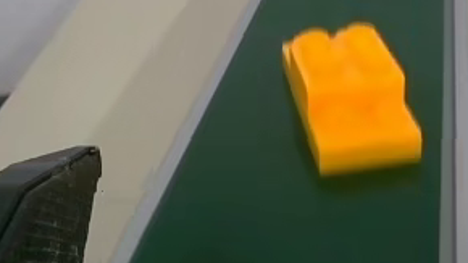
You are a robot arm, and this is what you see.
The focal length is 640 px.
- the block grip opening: 3.2 centimetres
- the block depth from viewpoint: 18.2 centimetres
